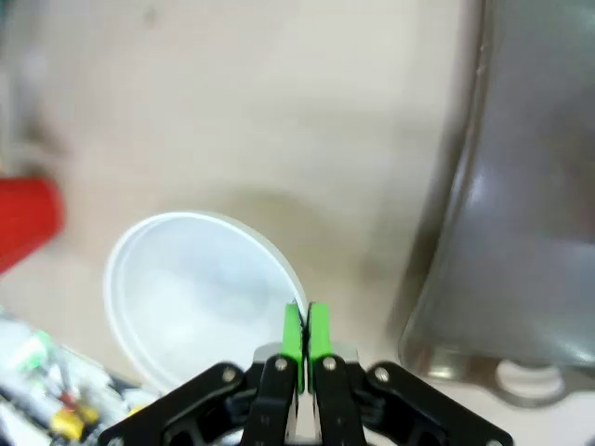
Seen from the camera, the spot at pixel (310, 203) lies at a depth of 22 cm.
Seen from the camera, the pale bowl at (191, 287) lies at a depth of 18 cm.
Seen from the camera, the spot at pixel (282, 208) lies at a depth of 23 cm.
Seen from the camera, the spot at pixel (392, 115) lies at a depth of 20 cm.
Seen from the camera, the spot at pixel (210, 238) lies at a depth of 17 cm.
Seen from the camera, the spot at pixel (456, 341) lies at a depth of 24 cm.
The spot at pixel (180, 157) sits 23 cm from the camera.
